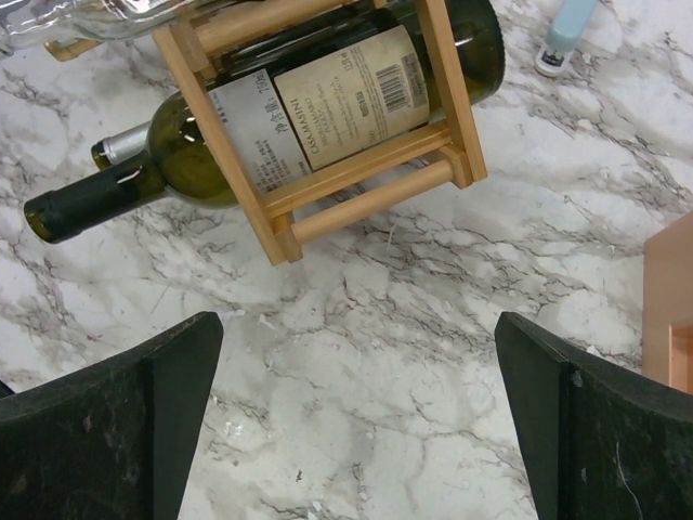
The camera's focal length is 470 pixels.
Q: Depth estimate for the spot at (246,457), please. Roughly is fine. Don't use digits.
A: Thirty-nine centimetres.
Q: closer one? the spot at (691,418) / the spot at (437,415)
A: The spot at (691,418).
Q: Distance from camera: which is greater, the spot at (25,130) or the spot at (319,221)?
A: The spot at (25,130).
